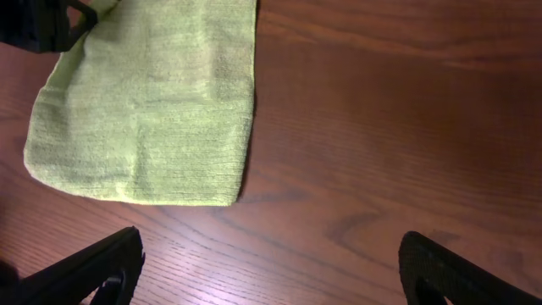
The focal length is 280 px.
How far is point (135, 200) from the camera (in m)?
0.338
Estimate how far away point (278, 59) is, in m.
0.340
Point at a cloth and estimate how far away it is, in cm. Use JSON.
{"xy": [141, 119], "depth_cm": 35.5}
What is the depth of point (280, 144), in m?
0.324
